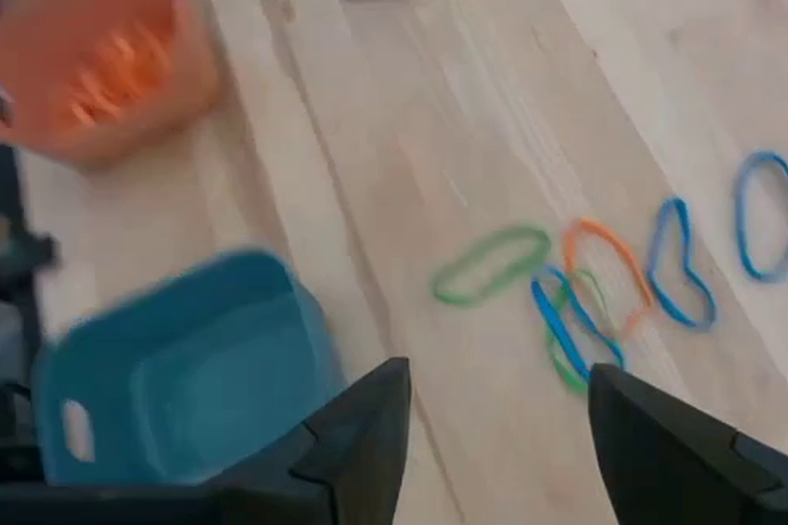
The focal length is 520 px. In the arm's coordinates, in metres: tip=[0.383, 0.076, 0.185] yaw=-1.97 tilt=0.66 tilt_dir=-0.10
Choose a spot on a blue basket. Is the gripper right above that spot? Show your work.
Blue basket: pixel (184, 376)
Where the gripper would land: (549, 412)
Offset right in the image ~ -0.227 m
Offset up in the image ~ 0.021 m
Image right, in the arm's axes = (cos(yaw), sin(yaw)) = (cos(-1.97), sin(-1.97)) = (-0.389, -0.921)
Image up, in the arm's axes = (-sin(yaw), cos(yaw)) = (0.921, -0.389)
Move = offset right * image right + offset up * image up = -0.227 * (-0.389, -0.921) + 0.021 * (0.921, -0.389) = (0.108, 0.201) m
Goal = tip + move = (0.383, 0.076) + (0.108, 0.201) = (0.491, 0.277) m
Length of the move = sqrt(0.108**2 + 0.201**2) = 0.228 m
Lined up (within 0.02 m)? 0.228 >= 0.02, so no
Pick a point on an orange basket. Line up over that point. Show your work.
Orange basket: pixel (39, 106)
Where the gripper would land: (549, 412)
Offset right in the image ~ -0.364 m
Offset up in the image ~ 0.221 m
Image right, in the arm's axes = (cos(yaw), sin(yaw)) = (cos(-1.97), sin(-1.97)) = (-0.389, -0.921)
Image up, in the arm's axes = (-sin(yaw), cos(yaw)) = (0.921, -0.389)
Move = offset right * image right + offset up * image up = -0.364 * (-0.389, -0.921) + 0.221 * (0.921, -0.389) = (0.345, 0.249) m
Goal = tip + move = (0.383, 0.076) + (0.345, 0.249) = (0.728, 0.325) m
Length of the move = sqrt(0.345**2 + 0.249**2) = 0.425 m
Lined up before moving (within 0.02 m)? 0.425 >= 0.02, so no
